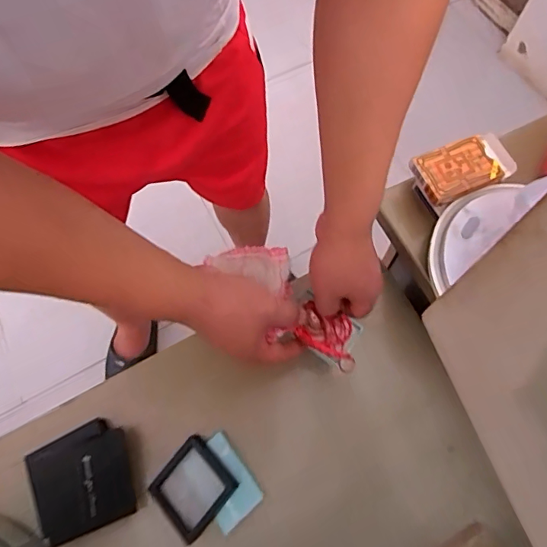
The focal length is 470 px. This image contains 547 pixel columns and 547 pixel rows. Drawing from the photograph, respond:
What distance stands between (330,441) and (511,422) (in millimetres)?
427

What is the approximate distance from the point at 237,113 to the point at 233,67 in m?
0.07

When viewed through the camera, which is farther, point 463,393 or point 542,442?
point 463,393

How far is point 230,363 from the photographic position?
29.29 inches

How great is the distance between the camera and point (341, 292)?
0.47 m

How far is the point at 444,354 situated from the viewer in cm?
34.7

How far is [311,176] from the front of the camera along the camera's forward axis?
1464mm

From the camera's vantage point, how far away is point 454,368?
33.8 centimetres

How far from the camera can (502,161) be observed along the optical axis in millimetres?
510

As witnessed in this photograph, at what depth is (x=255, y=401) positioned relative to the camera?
72.0 cm

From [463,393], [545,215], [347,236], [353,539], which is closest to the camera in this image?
[545,215]

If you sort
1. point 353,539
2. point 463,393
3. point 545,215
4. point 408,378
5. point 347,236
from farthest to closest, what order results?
point 408,378 > point 353,539 > point 347,236 > point 463,393 > point 545,215

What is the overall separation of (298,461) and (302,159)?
1006 mm

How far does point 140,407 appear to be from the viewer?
702mm

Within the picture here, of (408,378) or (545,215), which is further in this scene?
(408,378)

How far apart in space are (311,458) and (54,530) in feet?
1.01

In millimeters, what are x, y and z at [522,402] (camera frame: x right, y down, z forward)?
(134, 65, 261)

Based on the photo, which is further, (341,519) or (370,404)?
(370,404)

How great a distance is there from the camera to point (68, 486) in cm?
52.6

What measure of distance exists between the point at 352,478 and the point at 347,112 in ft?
1.60

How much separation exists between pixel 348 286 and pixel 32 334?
1046 mm

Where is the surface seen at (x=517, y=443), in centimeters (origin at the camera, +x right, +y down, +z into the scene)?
(14.1, 9.2, 28.6)

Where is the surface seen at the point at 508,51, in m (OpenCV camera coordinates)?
(0.773, -0.730, 1.382)
